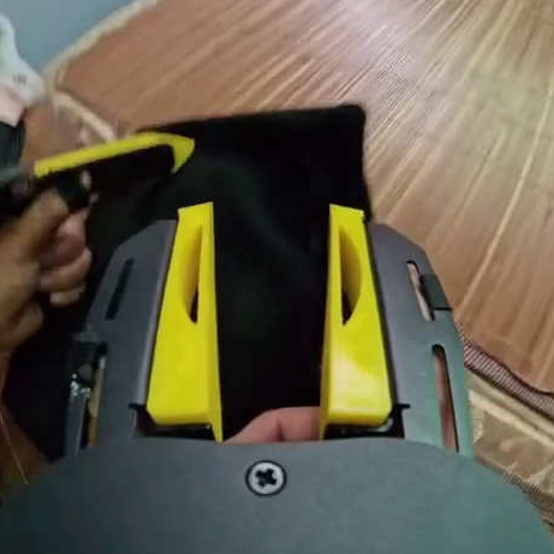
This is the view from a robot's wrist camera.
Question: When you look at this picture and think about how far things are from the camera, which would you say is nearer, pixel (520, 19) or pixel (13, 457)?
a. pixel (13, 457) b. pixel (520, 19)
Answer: a

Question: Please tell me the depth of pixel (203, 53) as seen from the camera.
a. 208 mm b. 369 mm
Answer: b

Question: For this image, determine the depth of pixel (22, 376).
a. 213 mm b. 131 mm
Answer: a

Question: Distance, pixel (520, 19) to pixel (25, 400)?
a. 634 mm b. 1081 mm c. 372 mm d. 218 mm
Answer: a

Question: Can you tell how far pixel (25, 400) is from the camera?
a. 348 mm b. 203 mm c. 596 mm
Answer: b

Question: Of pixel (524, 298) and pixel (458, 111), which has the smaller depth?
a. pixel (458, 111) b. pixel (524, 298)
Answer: b

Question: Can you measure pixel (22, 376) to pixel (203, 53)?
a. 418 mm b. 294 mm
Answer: a

